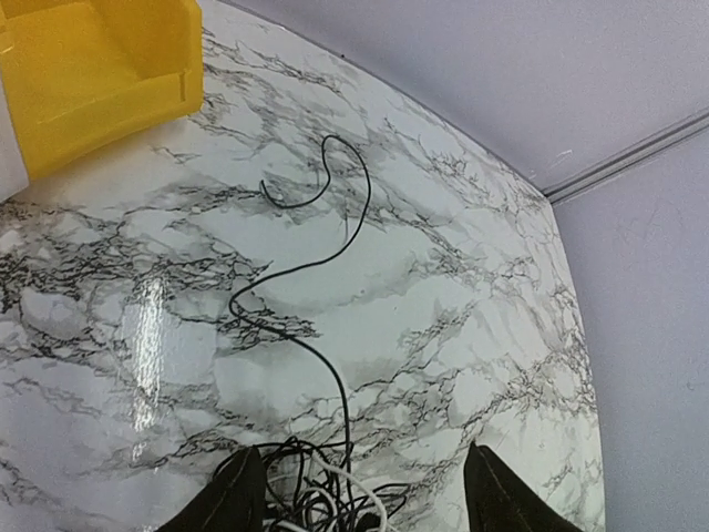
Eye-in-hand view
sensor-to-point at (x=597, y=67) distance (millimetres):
412
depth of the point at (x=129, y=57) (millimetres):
205
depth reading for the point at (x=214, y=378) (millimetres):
192
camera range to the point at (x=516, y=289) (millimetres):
452
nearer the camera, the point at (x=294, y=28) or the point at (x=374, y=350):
point at (x=374, y=350)
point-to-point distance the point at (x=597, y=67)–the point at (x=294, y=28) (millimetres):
424
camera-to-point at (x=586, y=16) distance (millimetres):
336
